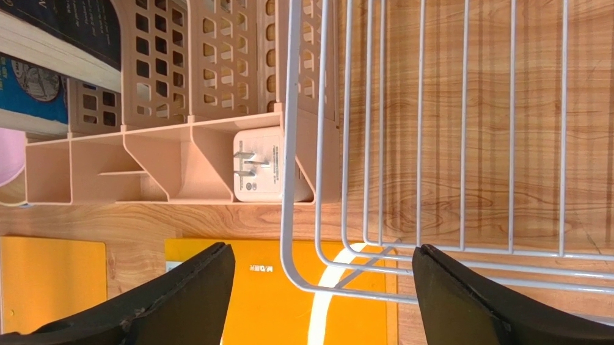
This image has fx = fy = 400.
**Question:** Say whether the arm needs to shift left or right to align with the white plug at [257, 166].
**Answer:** left

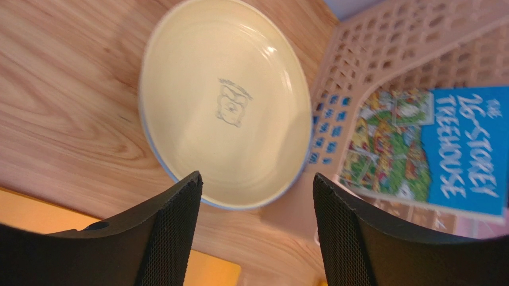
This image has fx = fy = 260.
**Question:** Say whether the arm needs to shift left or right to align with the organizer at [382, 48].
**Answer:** right

